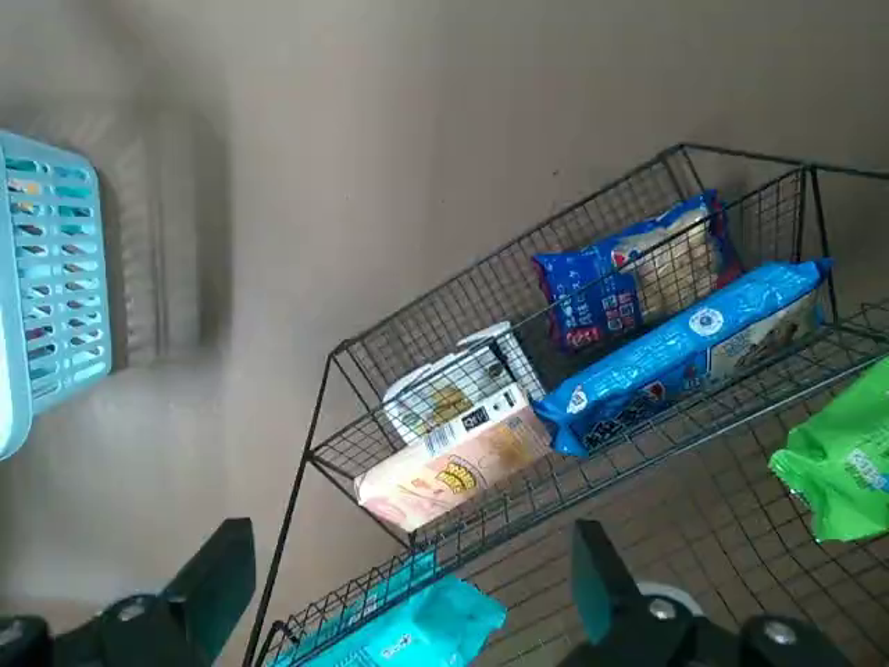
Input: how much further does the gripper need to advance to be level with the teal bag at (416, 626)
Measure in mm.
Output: 71
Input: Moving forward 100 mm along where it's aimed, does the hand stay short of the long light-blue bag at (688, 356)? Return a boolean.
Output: True
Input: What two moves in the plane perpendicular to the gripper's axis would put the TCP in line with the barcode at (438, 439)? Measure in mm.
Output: right 1 / down 55
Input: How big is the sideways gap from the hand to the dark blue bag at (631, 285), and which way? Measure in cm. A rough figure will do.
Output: right 18
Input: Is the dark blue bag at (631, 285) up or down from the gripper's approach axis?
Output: up
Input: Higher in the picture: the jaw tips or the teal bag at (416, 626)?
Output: The jaw tips
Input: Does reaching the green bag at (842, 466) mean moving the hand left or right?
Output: right
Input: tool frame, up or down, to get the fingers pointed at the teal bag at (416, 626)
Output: down
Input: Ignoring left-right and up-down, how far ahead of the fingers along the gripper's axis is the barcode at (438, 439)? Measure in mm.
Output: 255
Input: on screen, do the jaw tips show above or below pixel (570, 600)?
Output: Above
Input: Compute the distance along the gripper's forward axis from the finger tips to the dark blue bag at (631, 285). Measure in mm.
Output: 367
